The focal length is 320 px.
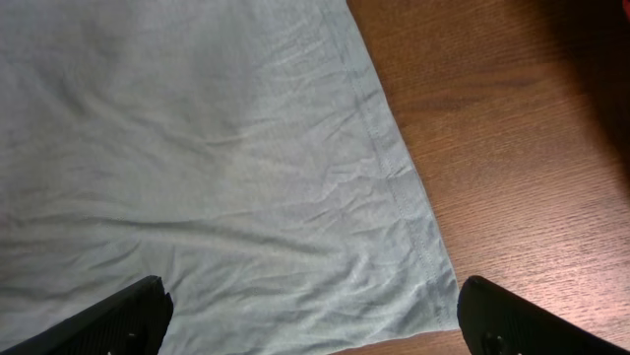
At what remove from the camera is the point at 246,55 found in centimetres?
26.4

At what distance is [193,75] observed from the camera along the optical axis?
271mm

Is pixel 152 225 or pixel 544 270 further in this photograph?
pixel 152 225

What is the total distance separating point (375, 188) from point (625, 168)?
182 mm

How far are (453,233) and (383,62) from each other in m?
0.146

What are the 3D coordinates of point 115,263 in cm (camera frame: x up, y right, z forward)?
(-8.1, -18.2, 29.4)

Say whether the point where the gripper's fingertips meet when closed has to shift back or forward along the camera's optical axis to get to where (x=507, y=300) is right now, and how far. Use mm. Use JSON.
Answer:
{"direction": "back", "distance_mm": 21}

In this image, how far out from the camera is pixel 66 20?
0.283 meters

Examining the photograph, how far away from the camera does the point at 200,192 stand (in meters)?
0.278

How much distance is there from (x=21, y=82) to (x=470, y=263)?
427 millimetres

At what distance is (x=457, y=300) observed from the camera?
0.254 metres

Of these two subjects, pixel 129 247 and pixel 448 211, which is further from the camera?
pixel 129 247

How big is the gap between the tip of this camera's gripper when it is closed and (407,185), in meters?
0.179

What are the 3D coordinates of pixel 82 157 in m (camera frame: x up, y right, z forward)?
(0.018, -0.211, 0.290)

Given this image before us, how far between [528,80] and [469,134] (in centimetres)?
5.7

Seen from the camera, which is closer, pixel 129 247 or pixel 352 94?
pixel 352 94

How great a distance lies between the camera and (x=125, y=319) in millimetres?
75

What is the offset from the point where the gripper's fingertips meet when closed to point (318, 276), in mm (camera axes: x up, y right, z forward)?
(-49, 6, 174)

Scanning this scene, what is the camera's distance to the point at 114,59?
28.0 cm

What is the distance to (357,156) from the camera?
258mm

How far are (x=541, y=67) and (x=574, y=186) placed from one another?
0.093 meters

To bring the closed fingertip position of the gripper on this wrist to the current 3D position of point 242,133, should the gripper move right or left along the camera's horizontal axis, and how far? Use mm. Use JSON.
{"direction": "left", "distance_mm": 58}

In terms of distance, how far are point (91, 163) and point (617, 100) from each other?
0.430 m

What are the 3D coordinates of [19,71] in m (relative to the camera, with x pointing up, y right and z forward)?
(0.097, -0.271, 0.293)

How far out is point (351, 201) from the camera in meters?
0.261
